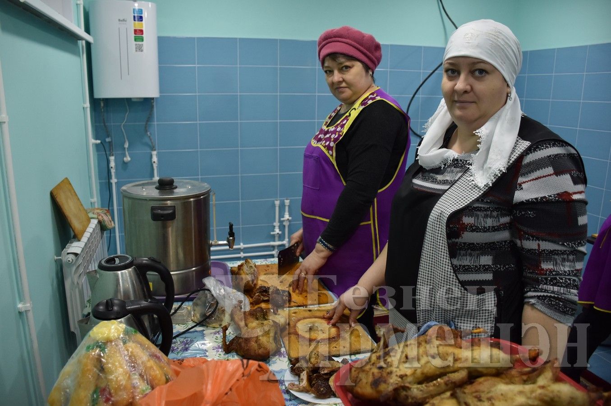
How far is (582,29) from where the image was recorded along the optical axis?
9.60 feet

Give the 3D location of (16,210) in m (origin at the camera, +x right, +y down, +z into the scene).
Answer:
(-0.65, 0.02, 1.00)

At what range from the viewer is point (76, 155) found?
1863 mm

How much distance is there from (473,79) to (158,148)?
2.30 metres

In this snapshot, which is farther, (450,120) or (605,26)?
(605,26)

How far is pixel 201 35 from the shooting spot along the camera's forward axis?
2.82 metres

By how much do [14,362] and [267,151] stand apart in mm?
2231

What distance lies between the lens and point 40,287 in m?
1.17

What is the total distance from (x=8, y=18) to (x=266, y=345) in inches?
39.0

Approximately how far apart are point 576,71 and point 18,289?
10.8ft

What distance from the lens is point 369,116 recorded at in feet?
5.35

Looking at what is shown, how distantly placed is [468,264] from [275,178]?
7.27 feet

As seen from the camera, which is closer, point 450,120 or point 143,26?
point 450,120

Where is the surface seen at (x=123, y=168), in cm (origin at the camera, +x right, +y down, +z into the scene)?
(-116, -22, 287)

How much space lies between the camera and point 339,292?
1702 mm

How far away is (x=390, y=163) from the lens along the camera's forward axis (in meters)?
1.72

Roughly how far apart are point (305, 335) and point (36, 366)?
0.67m

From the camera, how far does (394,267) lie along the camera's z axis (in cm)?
122

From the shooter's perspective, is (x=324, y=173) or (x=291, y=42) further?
(x=291, y=42)

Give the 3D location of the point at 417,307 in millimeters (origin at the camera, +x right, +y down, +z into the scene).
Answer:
(286, 266, 1143)

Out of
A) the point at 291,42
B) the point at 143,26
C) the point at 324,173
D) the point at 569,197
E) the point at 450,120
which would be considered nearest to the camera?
the point at 569,197

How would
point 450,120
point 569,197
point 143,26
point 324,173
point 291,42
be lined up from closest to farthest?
point 569,197 → point 450,120 → point 324,173 → point 143,26 → point 291,42

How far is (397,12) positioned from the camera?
10.3ft
